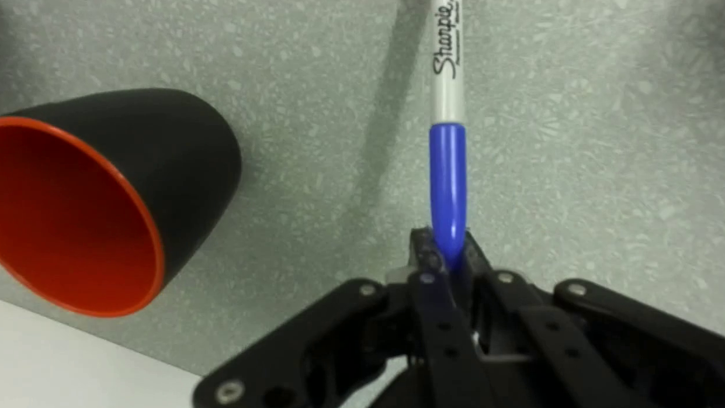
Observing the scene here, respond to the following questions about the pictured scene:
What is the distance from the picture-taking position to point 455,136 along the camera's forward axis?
151 millimetres

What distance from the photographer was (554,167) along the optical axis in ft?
0.65

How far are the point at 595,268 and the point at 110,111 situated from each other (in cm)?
23.6

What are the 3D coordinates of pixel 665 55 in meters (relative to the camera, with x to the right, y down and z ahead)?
(0.119, -0.058, 0.169)

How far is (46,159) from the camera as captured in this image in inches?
8.17

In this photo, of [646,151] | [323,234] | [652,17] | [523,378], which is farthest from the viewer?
[323,234]

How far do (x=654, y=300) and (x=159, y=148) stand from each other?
247 millimetres

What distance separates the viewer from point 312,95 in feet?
0.69

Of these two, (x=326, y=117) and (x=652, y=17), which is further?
(x=326, y=117)

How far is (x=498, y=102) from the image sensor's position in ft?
0.63

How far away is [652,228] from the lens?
202mm

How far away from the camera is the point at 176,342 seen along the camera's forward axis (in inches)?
12.69

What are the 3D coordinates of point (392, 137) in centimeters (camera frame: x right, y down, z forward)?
(1.5, -3.3, 21.0)

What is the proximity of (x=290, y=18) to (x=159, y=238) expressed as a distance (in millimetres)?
111

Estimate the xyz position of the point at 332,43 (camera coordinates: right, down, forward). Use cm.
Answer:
(-1.4, -7.3, 19.5)

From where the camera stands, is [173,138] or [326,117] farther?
[326,117]

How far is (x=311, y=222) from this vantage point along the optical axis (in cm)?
24.4

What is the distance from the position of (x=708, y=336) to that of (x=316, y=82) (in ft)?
0.56

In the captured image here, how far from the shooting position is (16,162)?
0.20 m

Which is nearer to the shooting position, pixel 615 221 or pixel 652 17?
pixel 652 17

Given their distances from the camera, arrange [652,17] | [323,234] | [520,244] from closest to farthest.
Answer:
[652,17] < [520,244] < [323,234]

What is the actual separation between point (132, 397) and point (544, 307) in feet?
1.05
